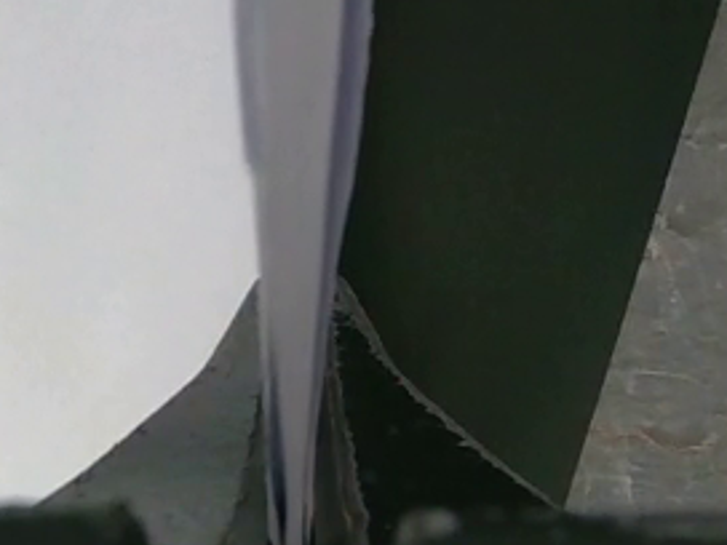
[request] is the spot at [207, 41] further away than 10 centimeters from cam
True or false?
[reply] True.
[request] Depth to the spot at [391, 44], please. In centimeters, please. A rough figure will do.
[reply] Approximately 22 centimeters.
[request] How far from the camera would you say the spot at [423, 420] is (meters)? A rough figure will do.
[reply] Approximately 0.10 meters.
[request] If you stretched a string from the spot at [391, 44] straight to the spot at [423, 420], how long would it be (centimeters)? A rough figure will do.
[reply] Approximately 13 centimeters.
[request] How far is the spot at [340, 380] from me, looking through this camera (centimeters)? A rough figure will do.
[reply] Approximately 11 centimeters.
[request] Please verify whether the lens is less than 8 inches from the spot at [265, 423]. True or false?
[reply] True.
